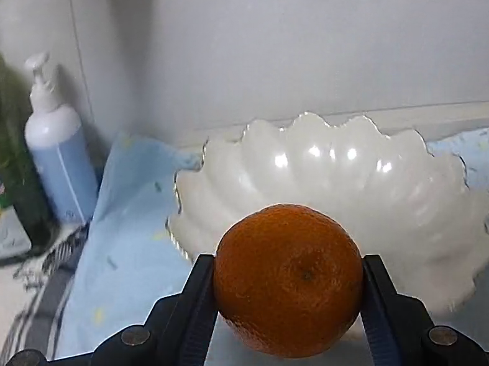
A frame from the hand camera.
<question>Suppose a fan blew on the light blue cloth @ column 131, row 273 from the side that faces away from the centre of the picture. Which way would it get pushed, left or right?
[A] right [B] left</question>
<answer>A</answer>
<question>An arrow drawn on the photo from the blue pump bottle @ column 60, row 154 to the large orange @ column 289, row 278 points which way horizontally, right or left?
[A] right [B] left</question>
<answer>A</answer>
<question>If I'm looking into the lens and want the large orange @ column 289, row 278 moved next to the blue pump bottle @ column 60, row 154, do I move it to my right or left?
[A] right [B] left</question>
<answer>A</answer>
